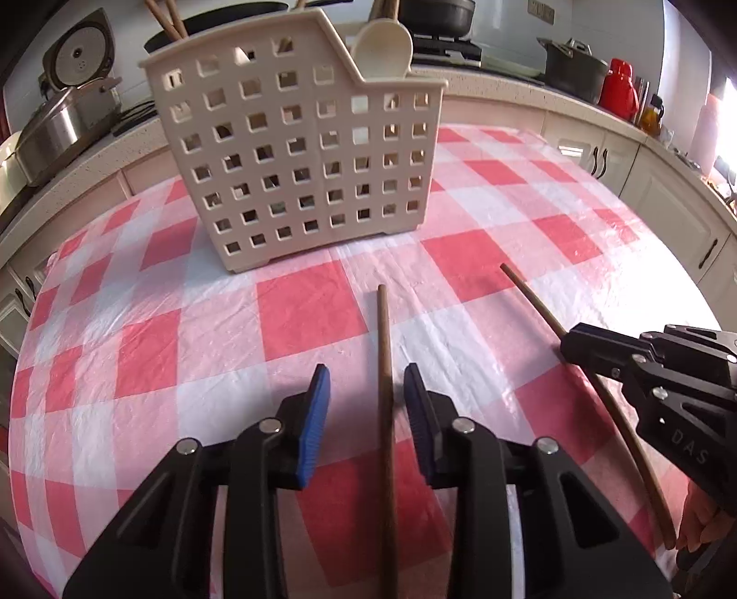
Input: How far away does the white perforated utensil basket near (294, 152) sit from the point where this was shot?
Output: 12.9 cm
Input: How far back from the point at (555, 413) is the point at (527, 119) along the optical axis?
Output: 27.3 cm
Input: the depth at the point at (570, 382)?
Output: 12.6 cm
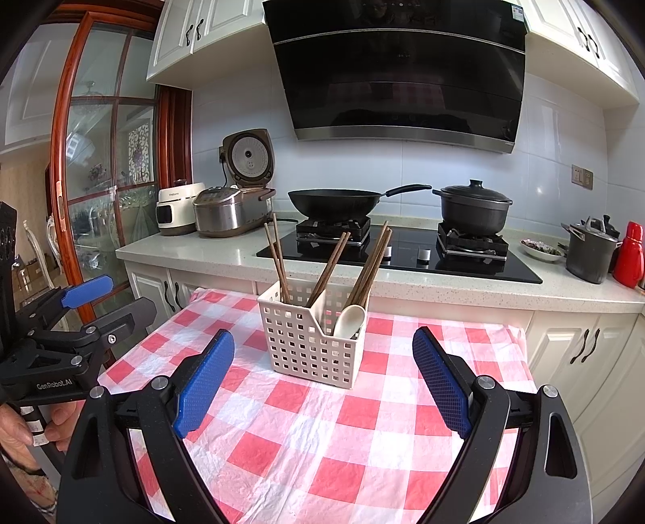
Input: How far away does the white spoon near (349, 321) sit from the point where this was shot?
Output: 35.0 cm
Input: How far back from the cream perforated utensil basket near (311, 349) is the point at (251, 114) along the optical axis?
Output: 70.3 cm
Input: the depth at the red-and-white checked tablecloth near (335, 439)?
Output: 27.6 cm
